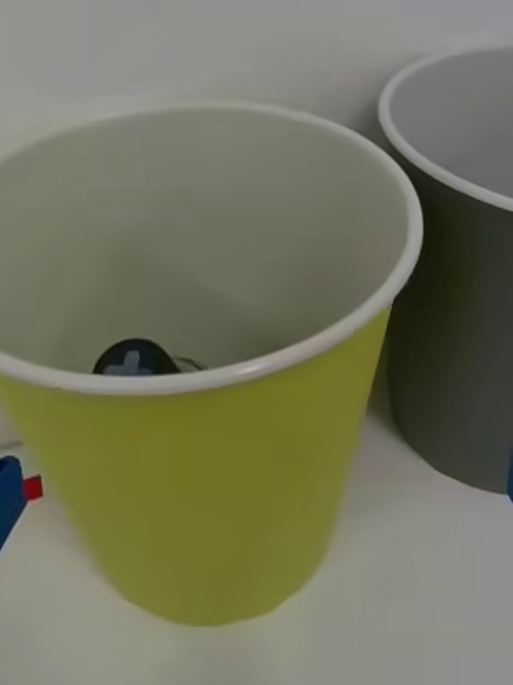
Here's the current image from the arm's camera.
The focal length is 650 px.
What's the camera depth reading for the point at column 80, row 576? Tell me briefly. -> Looks like 40.5 cm.
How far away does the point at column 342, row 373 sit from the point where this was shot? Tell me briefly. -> About 24.7 cm from the camera.
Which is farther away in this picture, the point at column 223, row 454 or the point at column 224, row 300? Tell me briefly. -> It would be the point at column 224, row 300.
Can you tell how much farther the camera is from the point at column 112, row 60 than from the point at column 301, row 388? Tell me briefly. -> 9.6 cm behind.
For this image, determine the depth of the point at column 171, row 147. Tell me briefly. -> Maybe 35.4 cm.
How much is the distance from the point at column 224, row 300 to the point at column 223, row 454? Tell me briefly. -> approx 17.7 cm
